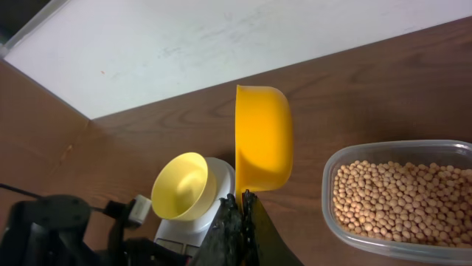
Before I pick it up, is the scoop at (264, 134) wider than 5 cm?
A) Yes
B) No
B
